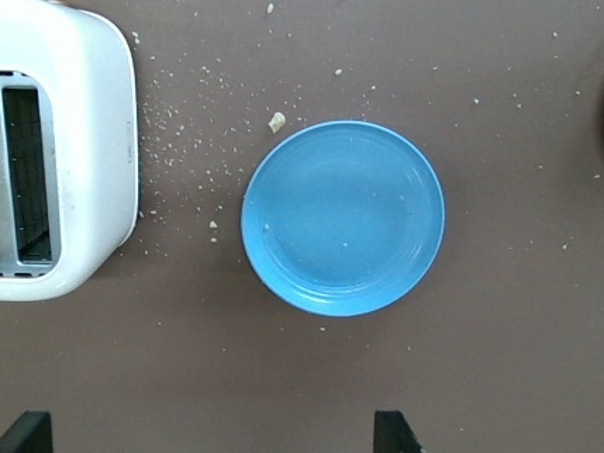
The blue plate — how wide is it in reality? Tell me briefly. Around 0.196 meters, I'd say.
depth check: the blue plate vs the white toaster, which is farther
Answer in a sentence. The blue plate is farther.
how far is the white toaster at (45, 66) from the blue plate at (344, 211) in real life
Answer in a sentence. They're about 0.309 meters apart.
